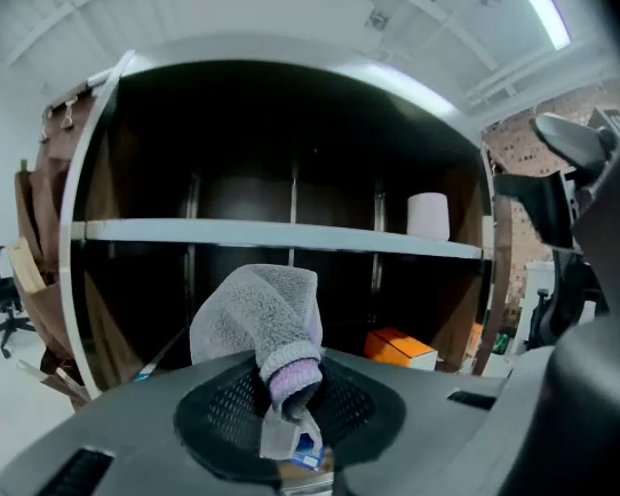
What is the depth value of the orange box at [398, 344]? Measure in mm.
about 342 mm
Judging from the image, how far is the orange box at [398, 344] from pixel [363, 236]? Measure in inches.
about 11.6 in
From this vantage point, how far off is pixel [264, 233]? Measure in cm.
about 18.7 cm
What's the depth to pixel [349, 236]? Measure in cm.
about 21.2 cm
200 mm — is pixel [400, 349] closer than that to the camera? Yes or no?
no
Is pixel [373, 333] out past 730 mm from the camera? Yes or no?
no
